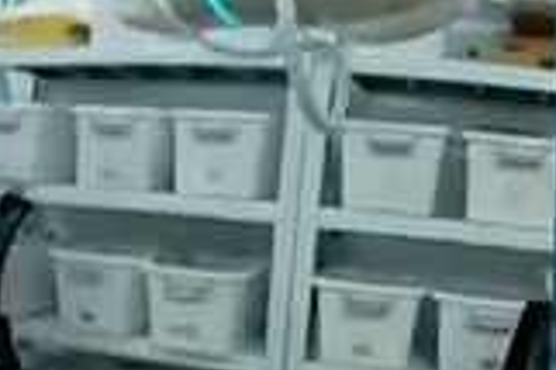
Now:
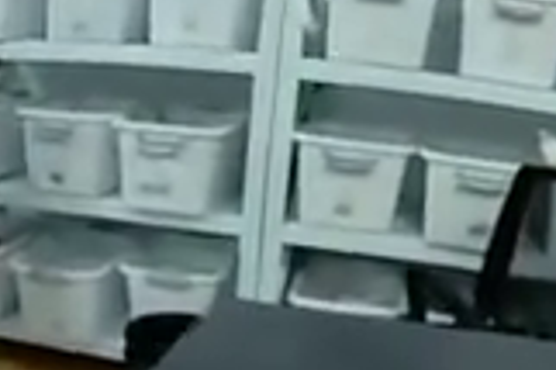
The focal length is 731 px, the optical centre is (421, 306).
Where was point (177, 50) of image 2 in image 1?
[201, 198]
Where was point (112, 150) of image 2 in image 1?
[140, 292]
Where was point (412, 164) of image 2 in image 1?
[425, 305]
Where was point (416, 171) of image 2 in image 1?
[429, 311]
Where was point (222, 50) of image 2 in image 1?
[244, 199]
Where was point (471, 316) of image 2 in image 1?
out of view
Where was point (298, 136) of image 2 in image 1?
[317, 281]
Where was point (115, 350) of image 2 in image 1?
out of view
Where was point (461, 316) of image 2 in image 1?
out of view
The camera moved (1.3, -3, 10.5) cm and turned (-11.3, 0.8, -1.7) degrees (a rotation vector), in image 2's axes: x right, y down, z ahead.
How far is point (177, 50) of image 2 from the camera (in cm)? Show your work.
Same point in image 1: (201, 198)
Lens distortion: too large to triangulate
Depth by eye ≈ 169.7 cm
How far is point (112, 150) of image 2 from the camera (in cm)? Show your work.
Same point in image 1: (140, 292)
Lens distortion: too large to triangulate
Depth by eye ≈ 179.1 cm
